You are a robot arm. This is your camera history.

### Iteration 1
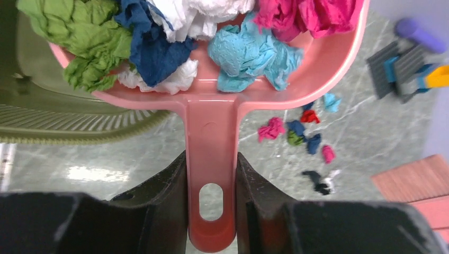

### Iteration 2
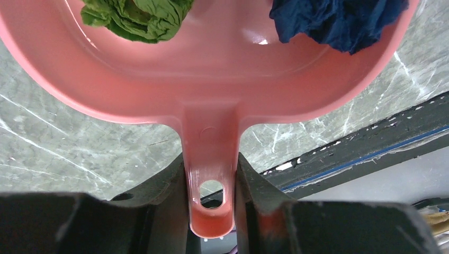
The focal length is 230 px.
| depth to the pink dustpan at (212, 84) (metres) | 0.115 |
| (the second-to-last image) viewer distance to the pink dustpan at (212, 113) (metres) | 0.113 |
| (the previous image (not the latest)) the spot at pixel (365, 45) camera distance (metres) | 0.636 |
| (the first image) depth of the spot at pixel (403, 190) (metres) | 0.393 |
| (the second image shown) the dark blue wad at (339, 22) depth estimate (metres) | 0.085 |
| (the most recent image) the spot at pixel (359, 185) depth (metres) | 0.343 |
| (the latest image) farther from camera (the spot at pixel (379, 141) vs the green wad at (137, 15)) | spot at pixel (379, 141) |
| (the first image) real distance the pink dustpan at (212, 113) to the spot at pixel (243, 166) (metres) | 0.030 |
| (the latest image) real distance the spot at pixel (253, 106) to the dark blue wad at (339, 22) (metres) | 0.047 |
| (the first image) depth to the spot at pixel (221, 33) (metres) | 0.111 |
